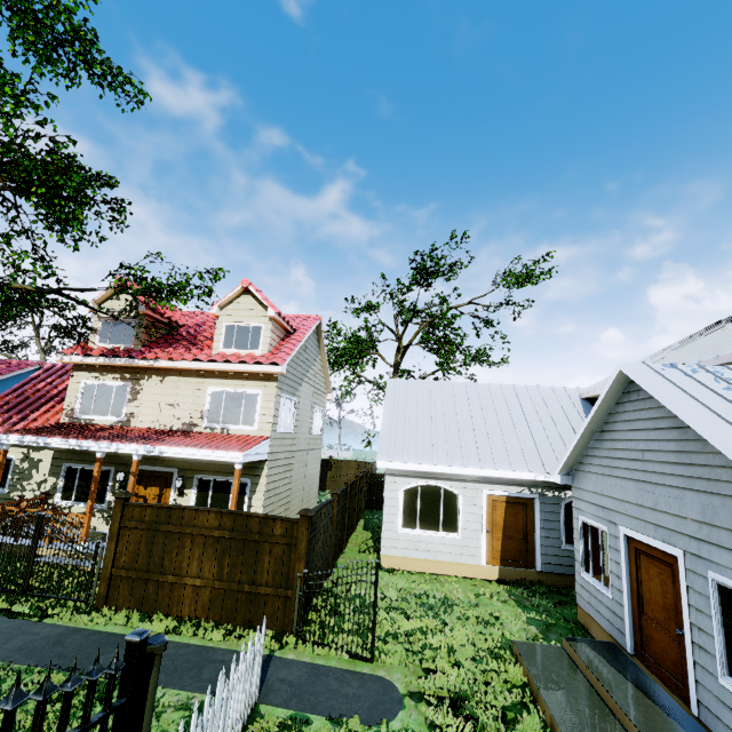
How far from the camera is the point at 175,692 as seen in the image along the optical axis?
5.88 metres

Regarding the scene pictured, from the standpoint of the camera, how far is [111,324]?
1402 cm

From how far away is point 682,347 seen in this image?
489 inches

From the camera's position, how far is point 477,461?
462 inches

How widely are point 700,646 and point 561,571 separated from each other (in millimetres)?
6282

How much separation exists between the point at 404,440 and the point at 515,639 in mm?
6053

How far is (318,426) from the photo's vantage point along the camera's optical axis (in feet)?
63.3

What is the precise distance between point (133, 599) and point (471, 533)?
9.17m

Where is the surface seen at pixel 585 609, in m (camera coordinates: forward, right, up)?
(8.59, 5.14, -5.71)

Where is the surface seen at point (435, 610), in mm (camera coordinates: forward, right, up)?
(9062, 1713, -6046)

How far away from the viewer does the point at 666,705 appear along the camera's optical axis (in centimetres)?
564

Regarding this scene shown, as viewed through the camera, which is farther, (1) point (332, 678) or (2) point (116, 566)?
(2) point (116, 566)

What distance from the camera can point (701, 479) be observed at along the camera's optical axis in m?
5.44

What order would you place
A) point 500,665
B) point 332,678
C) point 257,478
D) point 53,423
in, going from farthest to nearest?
point 53,423, point 257,478, point 500,665, point 332,678

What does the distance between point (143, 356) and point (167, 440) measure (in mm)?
3658

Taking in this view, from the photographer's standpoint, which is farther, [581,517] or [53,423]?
[53,423]

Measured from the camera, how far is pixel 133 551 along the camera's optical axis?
8289 millimetres

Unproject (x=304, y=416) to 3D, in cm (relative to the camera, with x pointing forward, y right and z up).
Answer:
(1652, -276, -230)

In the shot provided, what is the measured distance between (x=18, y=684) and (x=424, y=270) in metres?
21.9

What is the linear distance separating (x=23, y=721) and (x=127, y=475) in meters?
8.50

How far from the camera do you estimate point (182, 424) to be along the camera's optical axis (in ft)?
42.3

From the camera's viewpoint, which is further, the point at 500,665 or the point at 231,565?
the point at 231,565

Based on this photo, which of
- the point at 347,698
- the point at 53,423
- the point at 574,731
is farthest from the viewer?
the point at 53,423
